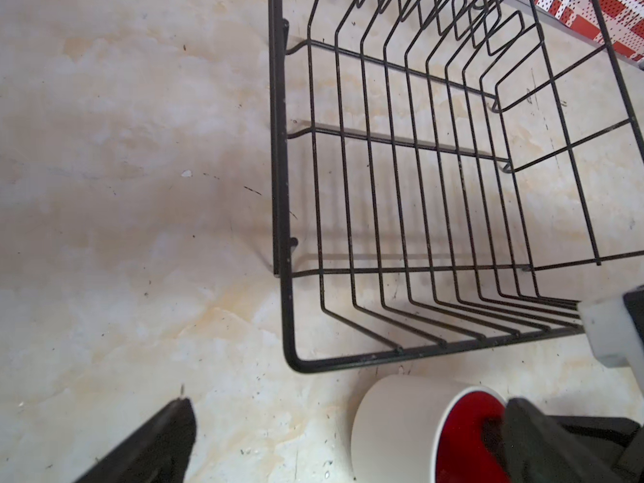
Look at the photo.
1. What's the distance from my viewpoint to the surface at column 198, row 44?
27.5 centimeters
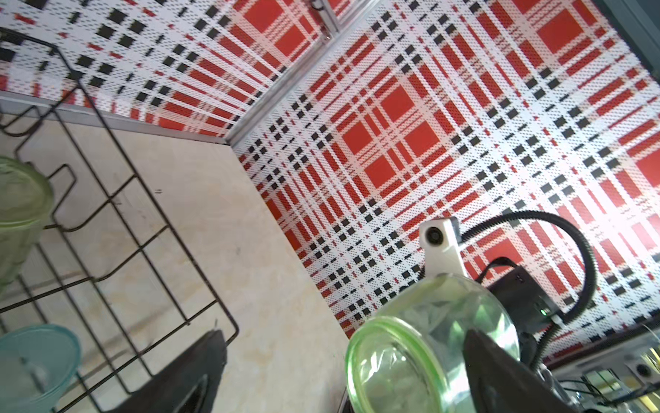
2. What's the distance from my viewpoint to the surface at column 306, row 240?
82.1 centimeters
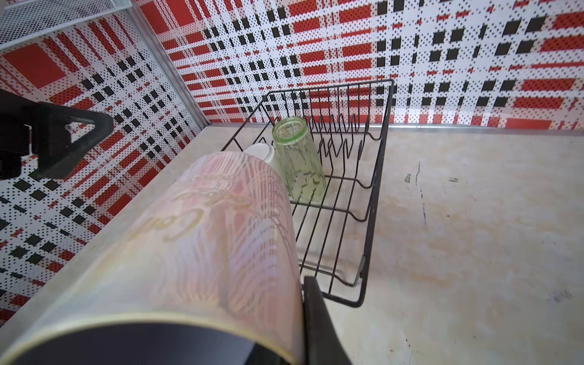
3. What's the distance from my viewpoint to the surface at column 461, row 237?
31.8 centimeters
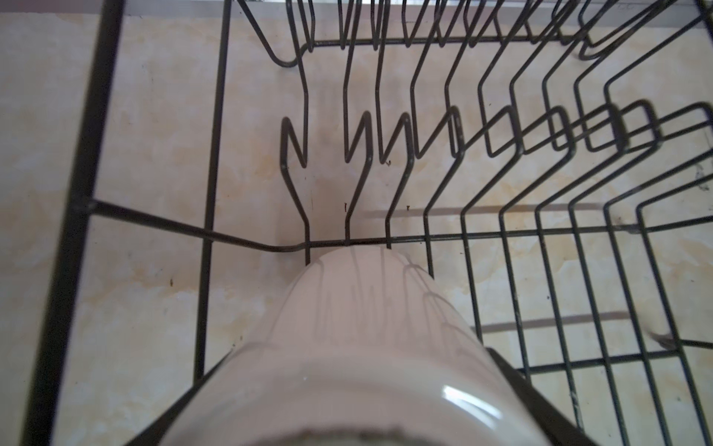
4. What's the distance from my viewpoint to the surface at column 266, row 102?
20.1 centimeters
